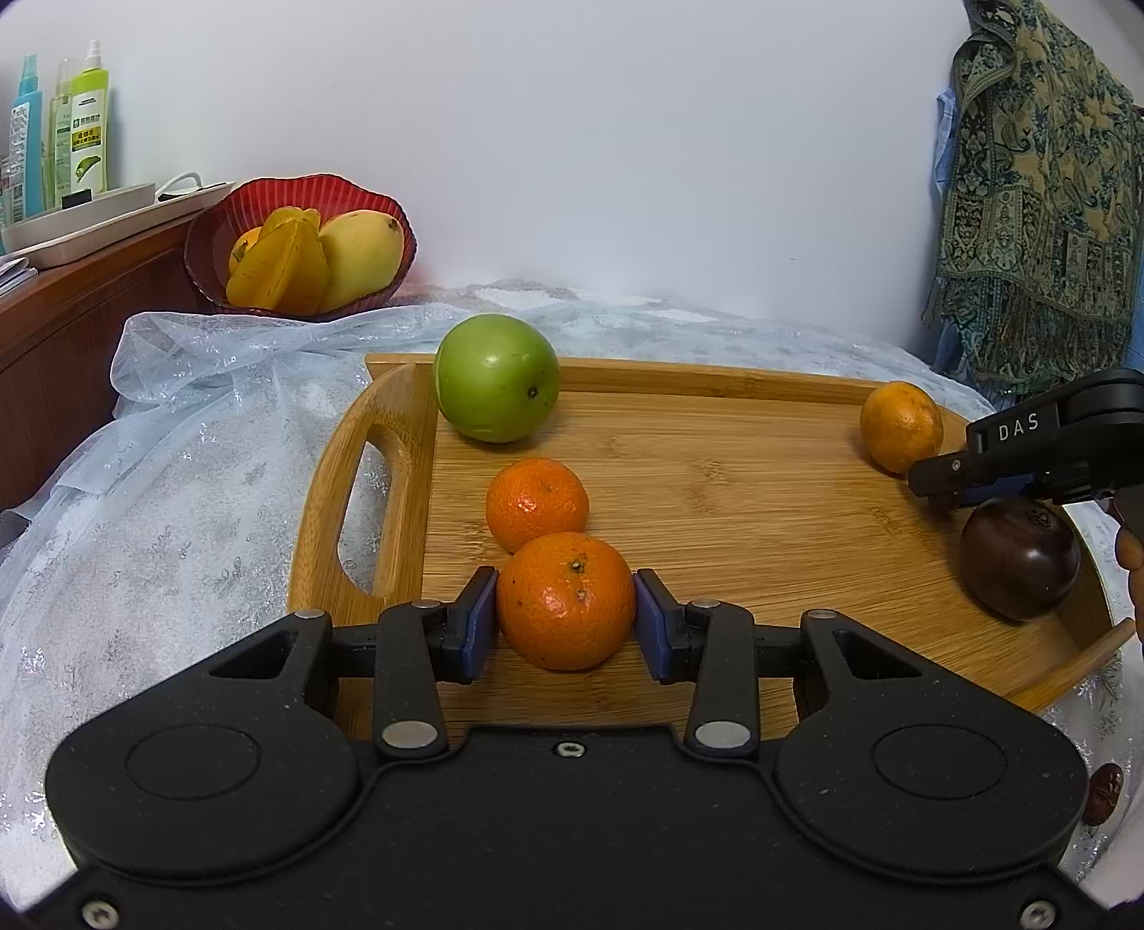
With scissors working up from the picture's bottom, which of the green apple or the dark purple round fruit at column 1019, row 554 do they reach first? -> the dark purple round fruit
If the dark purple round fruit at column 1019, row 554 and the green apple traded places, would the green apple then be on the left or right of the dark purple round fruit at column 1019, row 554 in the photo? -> right
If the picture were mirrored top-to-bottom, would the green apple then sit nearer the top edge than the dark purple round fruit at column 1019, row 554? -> no
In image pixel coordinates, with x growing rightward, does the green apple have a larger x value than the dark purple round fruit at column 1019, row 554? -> no
